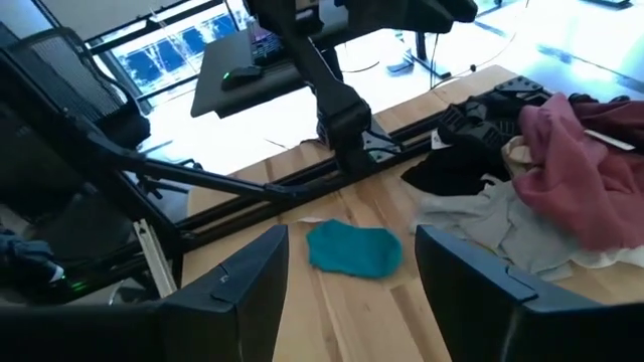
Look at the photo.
estimated width of the teal garment at (352, 250) (mm): 76
